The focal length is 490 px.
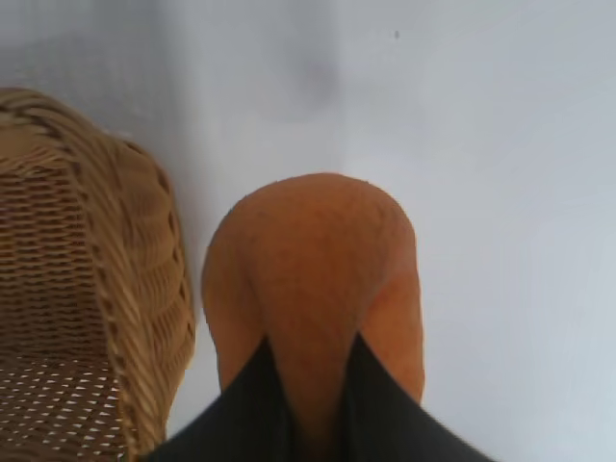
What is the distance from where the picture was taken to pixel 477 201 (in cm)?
24.2

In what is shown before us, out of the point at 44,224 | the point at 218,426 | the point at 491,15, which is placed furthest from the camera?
the point at 44,224

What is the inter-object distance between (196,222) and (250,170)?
4.6 cm

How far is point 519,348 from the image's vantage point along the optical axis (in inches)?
10.00

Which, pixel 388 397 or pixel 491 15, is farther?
pixel 491 15

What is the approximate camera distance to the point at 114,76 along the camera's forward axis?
27.6 cm

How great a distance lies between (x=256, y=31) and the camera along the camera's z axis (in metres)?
0.251

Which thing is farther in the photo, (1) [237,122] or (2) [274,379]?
(1) [237,122]

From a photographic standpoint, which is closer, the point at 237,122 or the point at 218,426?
the point at 218,426

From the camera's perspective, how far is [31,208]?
1.007 feet

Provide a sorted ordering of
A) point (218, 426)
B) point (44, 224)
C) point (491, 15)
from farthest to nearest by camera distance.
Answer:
point (44, 224) > point (491, 15) > point (218, 426)

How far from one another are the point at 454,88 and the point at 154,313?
0.174 meters

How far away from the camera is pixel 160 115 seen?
0.274m

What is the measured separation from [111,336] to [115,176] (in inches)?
2.54

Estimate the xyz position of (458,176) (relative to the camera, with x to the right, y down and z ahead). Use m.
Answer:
(0.072, -0.021, 0.242)

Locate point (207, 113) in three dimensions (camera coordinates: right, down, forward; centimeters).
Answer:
(-5.6, -5.8, 26.7)

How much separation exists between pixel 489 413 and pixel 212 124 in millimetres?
215

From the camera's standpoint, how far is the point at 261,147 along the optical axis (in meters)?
0.263

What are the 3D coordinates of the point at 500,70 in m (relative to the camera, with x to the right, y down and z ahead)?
(0.086, -0.068, 0.227)

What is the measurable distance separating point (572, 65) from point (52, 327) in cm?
33.2

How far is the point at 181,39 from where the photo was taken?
0.858 ft

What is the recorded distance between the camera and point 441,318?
26.0 cm

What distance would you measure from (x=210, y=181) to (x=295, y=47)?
8.5 centimetres
